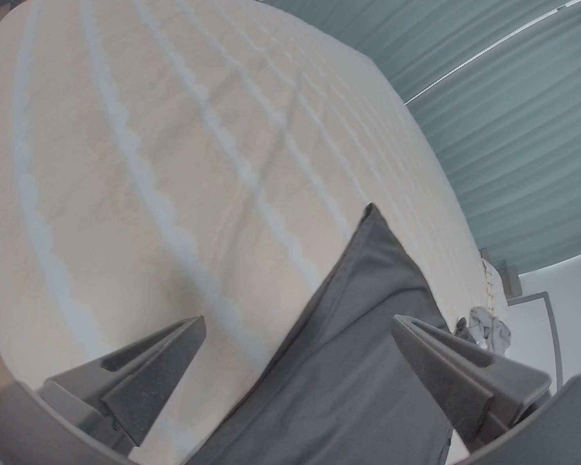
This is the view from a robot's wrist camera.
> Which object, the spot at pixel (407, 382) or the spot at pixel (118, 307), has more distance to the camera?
The spot at pixel (407, 382), it's more distant.
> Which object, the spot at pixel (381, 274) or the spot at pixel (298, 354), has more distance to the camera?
The spot at pixel (381, 274), it's more distant.
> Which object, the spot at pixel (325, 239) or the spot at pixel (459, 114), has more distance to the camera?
The spot at pixel (459, 114), it's more distant.
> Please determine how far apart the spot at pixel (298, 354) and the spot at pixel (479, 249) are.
About 1918 mm.
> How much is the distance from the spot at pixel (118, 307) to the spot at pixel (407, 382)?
roughly 315 mm
